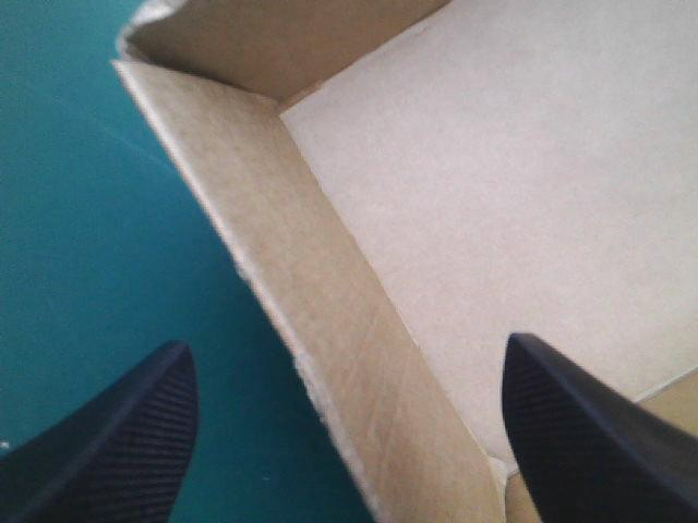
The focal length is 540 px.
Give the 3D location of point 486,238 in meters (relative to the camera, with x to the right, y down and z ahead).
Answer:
(0.059, 0.001, 0.223)

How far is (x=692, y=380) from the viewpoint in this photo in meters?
0.225

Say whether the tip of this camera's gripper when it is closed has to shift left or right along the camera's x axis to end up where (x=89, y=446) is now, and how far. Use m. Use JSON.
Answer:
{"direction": "left", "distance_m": 0.037}

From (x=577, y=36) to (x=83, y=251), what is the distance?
8.59 inches

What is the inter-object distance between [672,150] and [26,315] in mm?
274

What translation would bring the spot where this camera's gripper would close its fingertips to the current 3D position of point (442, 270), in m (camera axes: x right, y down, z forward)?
(0.039, -0.016, 0.105)

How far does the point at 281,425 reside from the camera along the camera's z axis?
0.767ft

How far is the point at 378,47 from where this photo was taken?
0.216 meters

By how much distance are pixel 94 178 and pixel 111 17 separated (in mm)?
64

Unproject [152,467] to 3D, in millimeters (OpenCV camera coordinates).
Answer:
(-34, 41, 96)

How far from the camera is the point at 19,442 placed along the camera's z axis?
0.237m

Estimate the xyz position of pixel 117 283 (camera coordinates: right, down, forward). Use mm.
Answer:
(-95, 21, 228)

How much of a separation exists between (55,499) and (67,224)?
0.184m

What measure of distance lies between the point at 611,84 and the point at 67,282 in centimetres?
23.6

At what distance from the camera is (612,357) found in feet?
0.746

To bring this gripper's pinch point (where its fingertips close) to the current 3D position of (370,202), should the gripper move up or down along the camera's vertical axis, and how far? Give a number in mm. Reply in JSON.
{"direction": "up", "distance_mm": 45}

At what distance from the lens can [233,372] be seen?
231mm

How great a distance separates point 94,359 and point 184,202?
0.078 m

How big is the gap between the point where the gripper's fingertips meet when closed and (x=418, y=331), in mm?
113

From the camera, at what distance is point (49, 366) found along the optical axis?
0.232 meters

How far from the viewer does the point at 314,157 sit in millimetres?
220

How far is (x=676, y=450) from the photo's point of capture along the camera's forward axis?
0.073 metres
